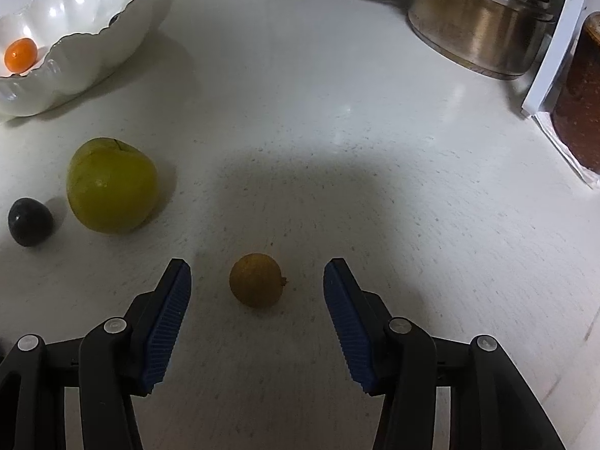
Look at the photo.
the small brown longan @ (256, 280) measured width ... 0.9 inches
depth reading for the green apple @ (112, 184) ... 5.0 inches
less depth (the dark plum @ (31, 222) vs the steel pot @ (476, 31)) ... The dark plum
measured depth of the bowl @ (86, 56) ... 7.4 inches
straight-line distance the dark plum @ (31, 222) to the green apple @ (112, 184) ... 2.7 inches
foreground pick, the small brown longan @ (256, 280) vs the orange @ (21, 55) ... The small brown longan
